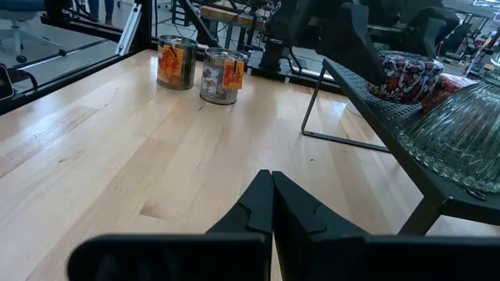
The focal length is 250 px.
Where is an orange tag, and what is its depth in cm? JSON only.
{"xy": [233, 66], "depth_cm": 45.2}
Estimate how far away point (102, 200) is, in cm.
25.0
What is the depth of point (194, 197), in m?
0.280
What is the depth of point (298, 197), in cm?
7.9
